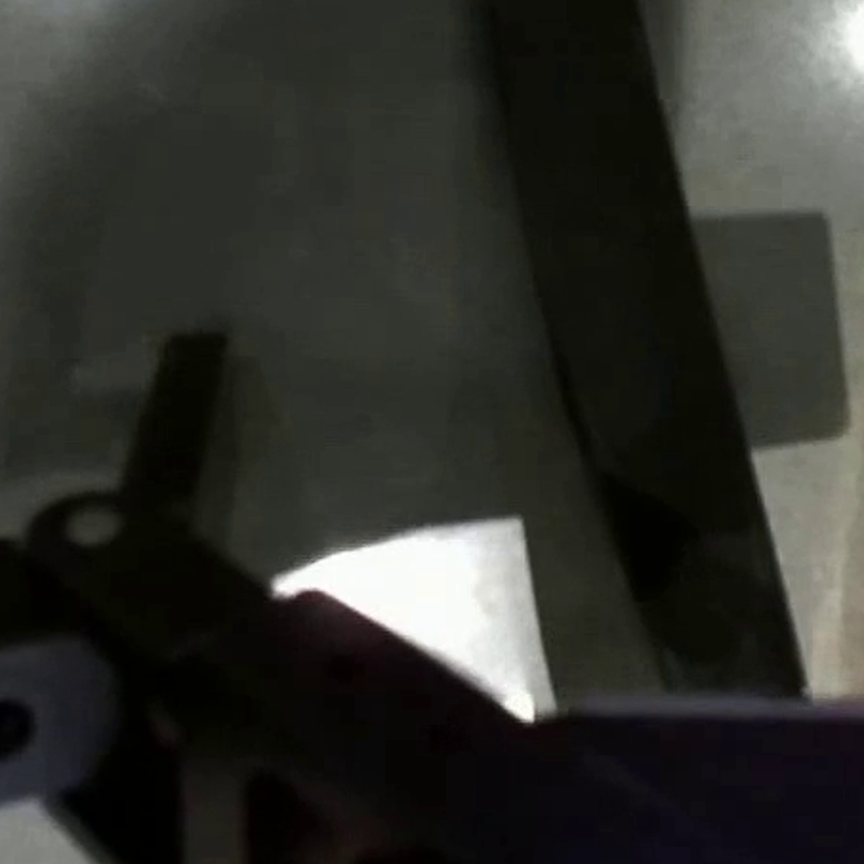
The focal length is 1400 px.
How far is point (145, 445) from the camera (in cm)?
13.0
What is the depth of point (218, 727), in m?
0.092
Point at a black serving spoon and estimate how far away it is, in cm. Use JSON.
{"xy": [613, 222], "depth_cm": 16.6}
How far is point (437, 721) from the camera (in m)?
0.086
